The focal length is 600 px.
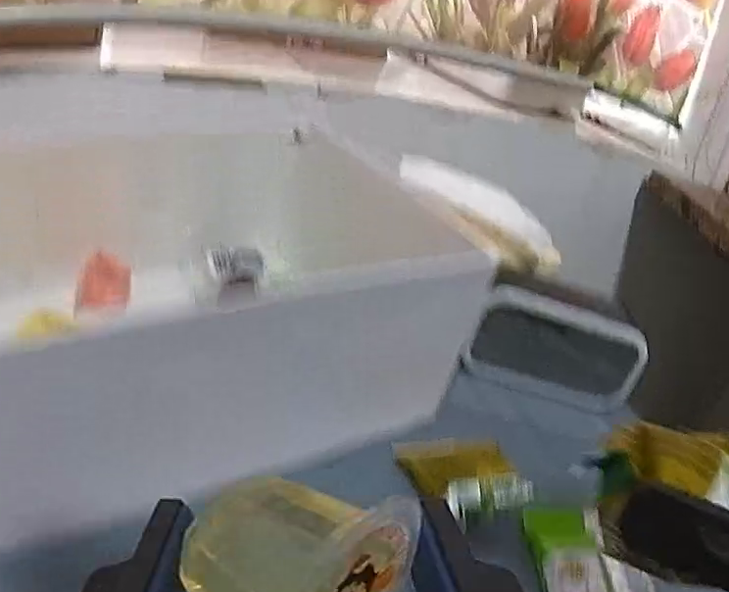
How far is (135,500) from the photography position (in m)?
0.251

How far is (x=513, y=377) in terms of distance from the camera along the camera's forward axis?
43.0cm

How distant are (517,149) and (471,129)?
69 millimetres

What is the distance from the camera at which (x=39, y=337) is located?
177mm

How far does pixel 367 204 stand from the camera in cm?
39.8

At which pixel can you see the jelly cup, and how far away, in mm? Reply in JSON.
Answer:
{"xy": [291, 567], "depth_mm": 89}

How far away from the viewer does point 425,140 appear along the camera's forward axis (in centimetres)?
59.6

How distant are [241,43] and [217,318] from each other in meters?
0.456

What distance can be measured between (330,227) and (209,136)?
0.356 feet

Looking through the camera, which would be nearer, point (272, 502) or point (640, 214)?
point (272, 502)

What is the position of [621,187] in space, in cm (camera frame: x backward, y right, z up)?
(-73.7, 33.9, 14.7)

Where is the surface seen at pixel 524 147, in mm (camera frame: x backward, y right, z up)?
(-646, 180, 167)

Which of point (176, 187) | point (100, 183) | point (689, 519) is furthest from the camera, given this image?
point (176, 187)

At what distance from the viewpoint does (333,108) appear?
1.778 ft

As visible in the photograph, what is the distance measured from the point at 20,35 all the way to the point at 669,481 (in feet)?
1.852

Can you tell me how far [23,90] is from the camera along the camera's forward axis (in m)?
0.422

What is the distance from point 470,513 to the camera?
30.2cm

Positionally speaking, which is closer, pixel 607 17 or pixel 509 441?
pixel 509 441

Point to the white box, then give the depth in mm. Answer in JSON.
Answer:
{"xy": [159, 367], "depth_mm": 214}
